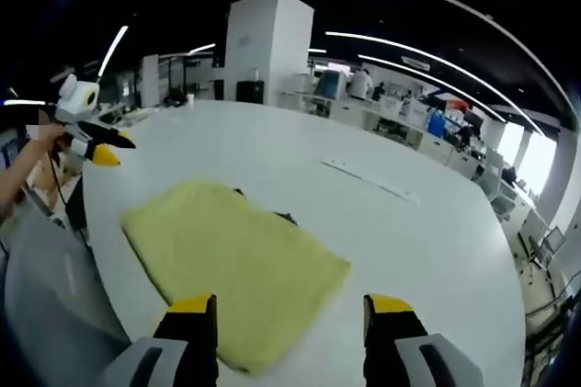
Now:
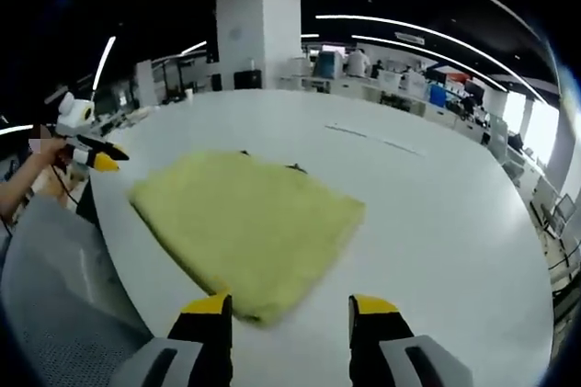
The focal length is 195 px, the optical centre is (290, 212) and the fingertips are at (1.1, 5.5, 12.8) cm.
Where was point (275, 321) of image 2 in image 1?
[262, 372]
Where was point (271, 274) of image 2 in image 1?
[258, 330]
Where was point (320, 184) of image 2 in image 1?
[309, 239]
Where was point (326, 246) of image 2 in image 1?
[311, 305]
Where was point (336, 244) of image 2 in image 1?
[321, 303]
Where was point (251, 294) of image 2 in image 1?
[238, 345]
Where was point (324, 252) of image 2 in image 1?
[308, 310]
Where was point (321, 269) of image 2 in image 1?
[305, 326]
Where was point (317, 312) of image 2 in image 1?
[299, 364]
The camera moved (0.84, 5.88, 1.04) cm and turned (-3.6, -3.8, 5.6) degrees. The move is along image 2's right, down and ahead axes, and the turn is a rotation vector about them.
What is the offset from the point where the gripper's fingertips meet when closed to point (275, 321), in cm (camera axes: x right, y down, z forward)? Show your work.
Match in image 1: (262, 372)
Lens distortion: too large to triangulate
Estimated depth ≈ 15.0 cm
Right of the camera ≈ -1.3 cm
Down from the camera ≈ 9.4 cm
Offset = (right, down, depth) - fingertips = (-1.3, 9.4, 15.0) - (1.1, 5.5, 12.8) = (-2.4, 3.9, 2.2) cm
If I closed now, would that point be between the fingertips? no
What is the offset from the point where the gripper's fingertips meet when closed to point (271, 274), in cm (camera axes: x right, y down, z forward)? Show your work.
Match in image 1: (258, 330)
Lens distortion: too large to triangulate
Estimated depth ≈ 17.9 cm
Right of the camera ≈ -1.8 cm
Down from the camera ≈ 5.9 cm
Offset = (right, down, depth) - fingertips = (-1.8, 5.9, 17.9) - (1.1, 5.5, 12.8) = (-2.9, 0.4, 5.1) cm
If I closed now, would that point be between the fingertips? no
